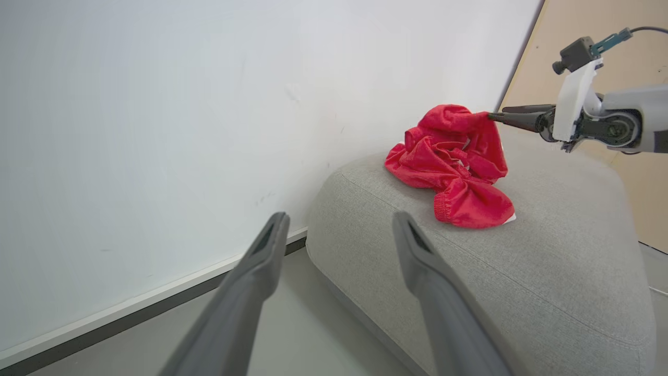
- Calculate the distance from the white wall near (157, 104) to the spot at (295, 123). (Unit: inches) No need to be exact. Say it as you would aloud.
- ten inches
- the camera and the spot at (168, 85) less than 30 inches apart?
- yes
- The spot at (295, 123) nearer to the lens than the white wall near (157, 104)?
- no
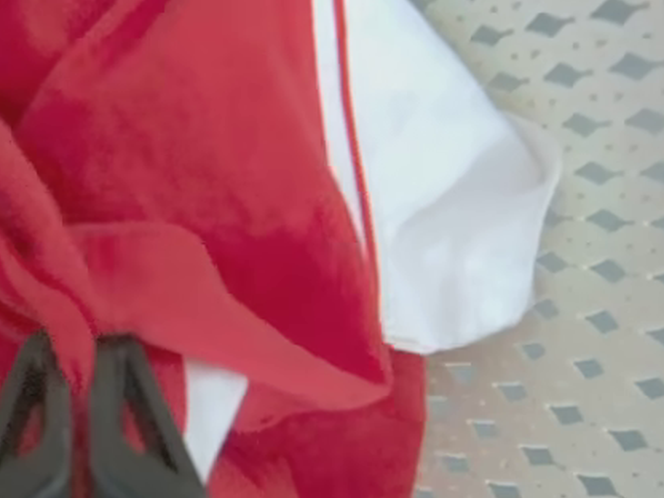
- Calculate the distance from the spot at (632, 315) to the cream perforated plastic basket near (637, 79). (Unit: inches) No need to be exact. Say it as you would aloud.
- two inches
- the camera and the spot at (644, 264) less than 3 inches apart?
- no
- The spot at (163, 473) nearer to the lens than the cream perforated plastic basket near (637, 79)?
- yes
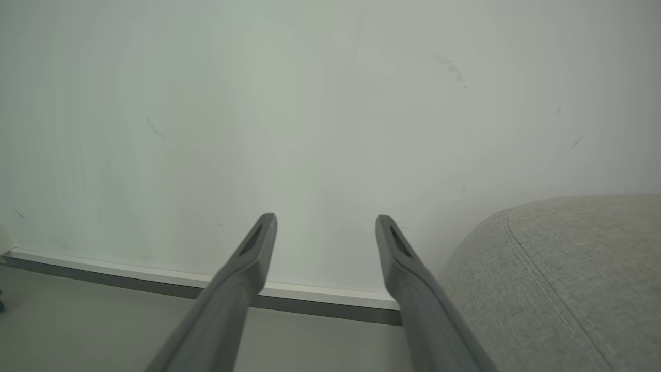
- Calculate the distance from the baseboard near (310, 296) to the spot at (311, 84). (Unit: inches) No need to be exact. Say it as you would aloud.
- fourteen inches
- the camera and the spot at (83, 244) less than 10 inches apart?
- no
- The baseboard near (310, 296) nearer to the lens than the grey seat near (557, 279)?
- no
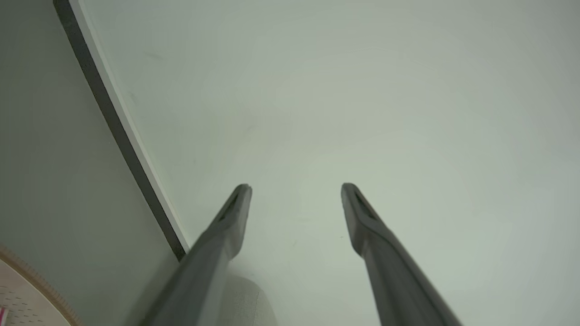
- Calculate the distance from the spot at (511, 152) to the spot at (133, 97). (Unit: inches) No need to be exact. Say it as you would aloud.
- forty inches
- the camera and the spot at (351, 72) less than 9.2 inches apart?
- no
- The spot at (227, 65) nearer to the lens than the spot at (511, 152)?
- yes
